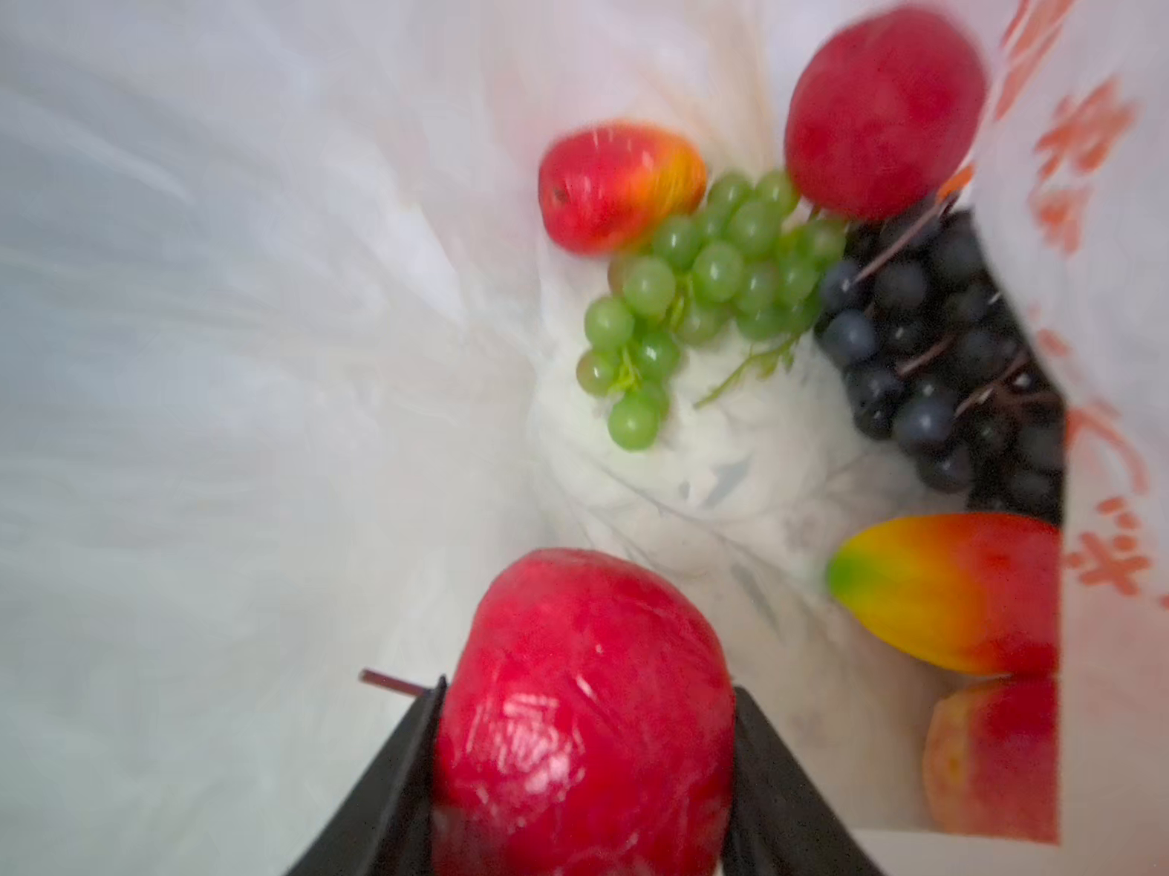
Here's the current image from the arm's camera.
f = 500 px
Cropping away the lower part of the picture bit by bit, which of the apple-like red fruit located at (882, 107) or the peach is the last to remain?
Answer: the apple-like red fruit
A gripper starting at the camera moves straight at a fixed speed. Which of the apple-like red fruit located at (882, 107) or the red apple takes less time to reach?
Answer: the red apple
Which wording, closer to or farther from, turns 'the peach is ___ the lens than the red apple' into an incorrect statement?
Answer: closer to
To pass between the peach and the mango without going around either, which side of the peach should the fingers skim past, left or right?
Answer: left
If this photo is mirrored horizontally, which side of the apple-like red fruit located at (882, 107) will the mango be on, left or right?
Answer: right
